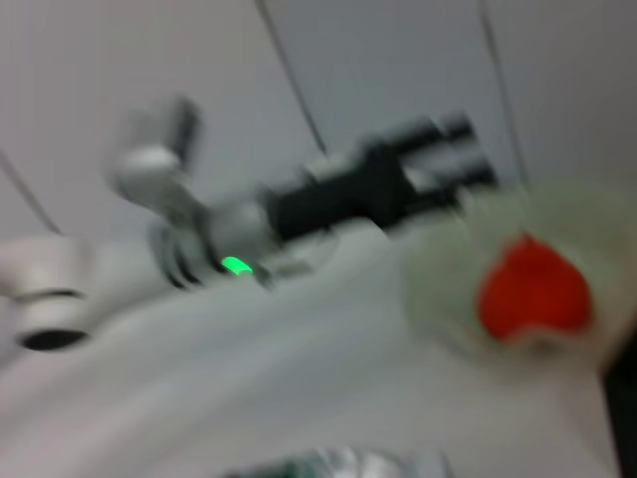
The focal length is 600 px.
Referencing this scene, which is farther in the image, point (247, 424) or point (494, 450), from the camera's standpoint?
point (247, 424)

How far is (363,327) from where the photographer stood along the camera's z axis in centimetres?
58.9

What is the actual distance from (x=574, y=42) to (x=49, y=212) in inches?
25.52

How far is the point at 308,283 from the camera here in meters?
0.694

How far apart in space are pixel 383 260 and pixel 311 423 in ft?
0.735

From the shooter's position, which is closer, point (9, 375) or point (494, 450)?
point (494, 450)

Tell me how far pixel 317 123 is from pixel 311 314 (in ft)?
1.293

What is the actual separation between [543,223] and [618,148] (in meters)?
0.093

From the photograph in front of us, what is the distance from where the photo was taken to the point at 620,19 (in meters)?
0.461

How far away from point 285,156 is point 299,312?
0.357 metres

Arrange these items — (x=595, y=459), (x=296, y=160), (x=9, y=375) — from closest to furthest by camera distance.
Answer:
1. (x=595, y=459)
2. (x=9, y=375)
3. (x=296, y=160)

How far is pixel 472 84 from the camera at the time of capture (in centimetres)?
62.8

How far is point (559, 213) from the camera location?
0.581 meters

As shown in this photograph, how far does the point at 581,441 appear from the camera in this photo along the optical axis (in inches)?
15.82

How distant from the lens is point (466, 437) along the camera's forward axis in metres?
0.439

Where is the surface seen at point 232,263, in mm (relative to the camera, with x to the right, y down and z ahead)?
(-71, 17, 457)

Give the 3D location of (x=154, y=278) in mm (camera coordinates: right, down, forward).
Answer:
(-130, 29, 462)

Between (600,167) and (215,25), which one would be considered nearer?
(600,167)

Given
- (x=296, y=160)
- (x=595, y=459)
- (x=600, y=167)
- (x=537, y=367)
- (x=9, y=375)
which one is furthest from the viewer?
(x=296, y=160)

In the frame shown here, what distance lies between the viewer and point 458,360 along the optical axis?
19.82 inches

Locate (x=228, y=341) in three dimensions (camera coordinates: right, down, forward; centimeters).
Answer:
(-10.6, 11.0, 66.0)

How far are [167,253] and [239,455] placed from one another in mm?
186

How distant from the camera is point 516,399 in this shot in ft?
1.476
